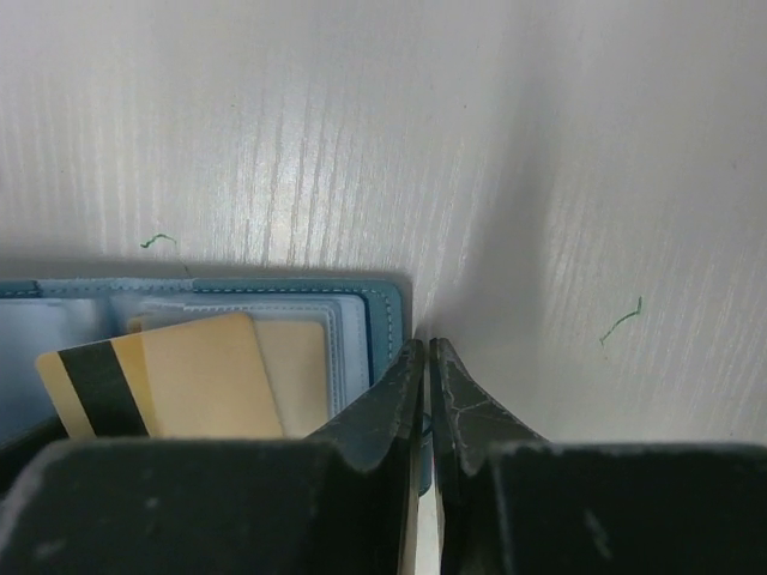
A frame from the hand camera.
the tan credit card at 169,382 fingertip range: 7 centimeters
